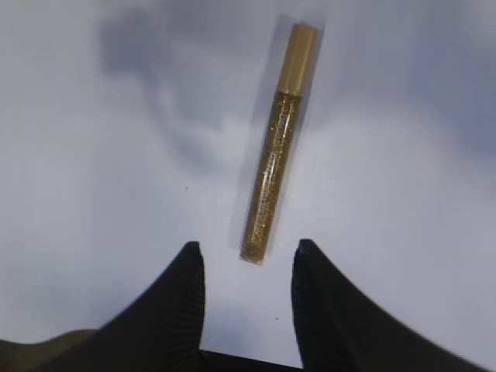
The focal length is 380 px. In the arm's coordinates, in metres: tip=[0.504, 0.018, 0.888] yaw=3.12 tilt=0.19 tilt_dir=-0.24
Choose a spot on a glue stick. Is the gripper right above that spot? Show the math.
Glue stick: at (273, 164)
Spot straight below the gripper: (271, 161)
Gap right in the image ≈ 0.001 m
Gap up in the image ≈ -0.002 m
Image right, in the arm's axes = (cos(yaw), sin(yaw)) = (cos(3.12), sin(3.12)) = (-1.000, 0.022)
Image up, in the arm's axes = (-sin(yaw), cos(yaw)) = (-0.022, -1.000)
Move = gap right × image right + gap up × image up = 0.001 × (-1.000, 0.022) + (-0.002) × (-0.022, -1.000) = (-0.001, 0.002) m
Target = tip + move = (0.504, 0.018) + (-0.001, 0.002) = (0.503, 0.020) m
Distance to move = √((-0.001)² + 0.002²) = 0.002 m
Lined up (within 0.02 m)? 0.002 < 0.02, so yes
